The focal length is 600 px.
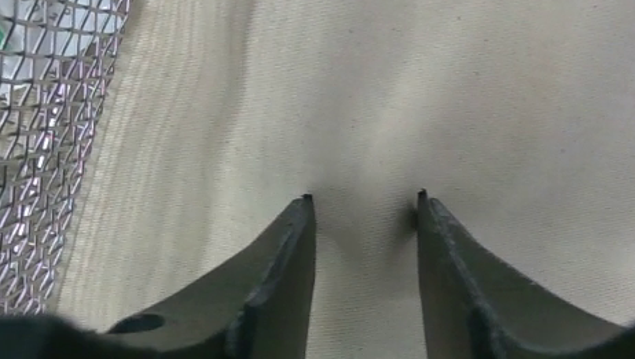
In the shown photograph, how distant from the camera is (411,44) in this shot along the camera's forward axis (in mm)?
147

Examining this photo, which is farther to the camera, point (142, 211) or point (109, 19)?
point (142, 211)

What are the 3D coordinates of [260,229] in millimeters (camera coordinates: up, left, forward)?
(-13, 15, 160)

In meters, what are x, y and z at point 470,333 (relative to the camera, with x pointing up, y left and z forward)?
(-0.017, -0.017, 0.067)

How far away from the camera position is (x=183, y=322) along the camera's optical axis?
0.076m

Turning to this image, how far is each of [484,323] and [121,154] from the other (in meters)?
0.117

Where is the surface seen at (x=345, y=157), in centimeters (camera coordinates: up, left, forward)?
(0.6, -0.8, 15.4)

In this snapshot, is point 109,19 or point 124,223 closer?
point 109,19

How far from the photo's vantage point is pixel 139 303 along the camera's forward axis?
0.168 m

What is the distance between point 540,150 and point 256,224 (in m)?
0.076

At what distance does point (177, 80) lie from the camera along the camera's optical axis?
156 millimetres

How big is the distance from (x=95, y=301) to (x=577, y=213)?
13.1cm

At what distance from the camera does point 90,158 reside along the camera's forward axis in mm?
163

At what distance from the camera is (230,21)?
0.152 meters

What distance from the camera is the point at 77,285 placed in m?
0.169

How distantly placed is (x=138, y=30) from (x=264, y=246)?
77 mm

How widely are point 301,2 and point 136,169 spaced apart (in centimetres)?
6.2

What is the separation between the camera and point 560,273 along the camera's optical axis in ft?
0.498

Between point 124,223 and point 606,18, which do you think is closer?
point 606,18

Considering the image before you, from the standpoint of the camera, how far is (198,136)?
158 mm

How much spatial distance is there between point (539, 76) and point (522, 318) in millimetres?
88
